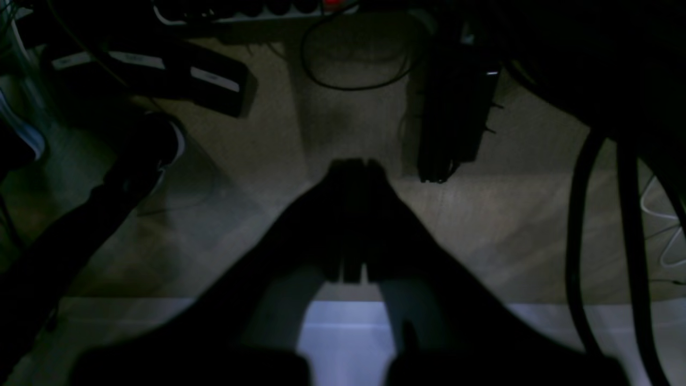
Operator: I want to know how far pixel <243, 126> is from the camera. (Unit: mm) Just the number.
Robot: 680
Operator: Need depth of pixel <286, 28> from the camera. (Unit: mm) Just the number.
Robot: 534
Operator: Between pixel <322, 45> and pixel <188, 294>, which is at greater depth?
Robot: pixel <188, 294>
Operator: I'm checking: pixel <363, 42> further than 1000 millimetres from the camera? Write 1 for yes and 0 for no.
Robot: 0
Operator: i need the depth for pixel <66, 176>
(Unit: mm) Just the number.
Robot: 790
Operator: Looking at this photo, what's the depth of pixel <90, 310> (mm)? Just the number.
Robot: 1182
